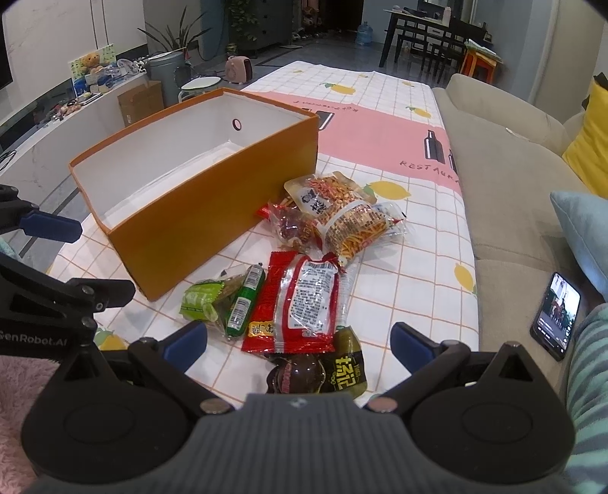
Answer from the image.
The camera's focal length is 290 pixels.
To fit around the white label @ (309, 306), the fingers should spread 3.7 cm.
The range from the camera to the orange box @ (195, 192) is 27.3 cm.
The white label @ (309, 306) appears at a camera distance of 27.3 cm.
